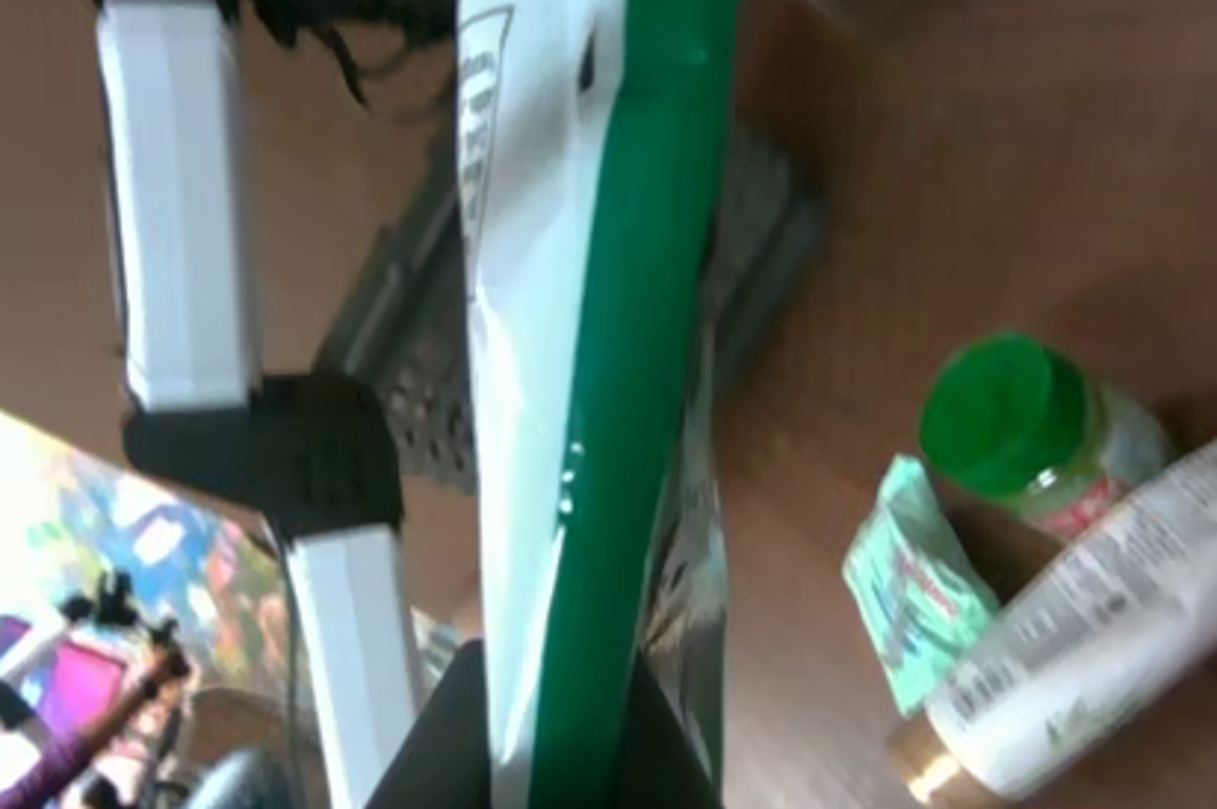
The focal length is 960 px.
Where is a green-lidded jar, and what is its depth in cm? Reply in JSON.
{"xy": [1041, 438], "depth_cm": 36.4}
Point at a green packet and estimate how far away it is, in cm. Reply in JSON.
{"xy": [923, 597], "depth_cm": 43.6}
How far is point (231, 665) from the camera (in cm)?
279.1
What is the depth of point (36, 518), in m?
2.735
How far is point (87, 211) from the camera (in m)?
1.042
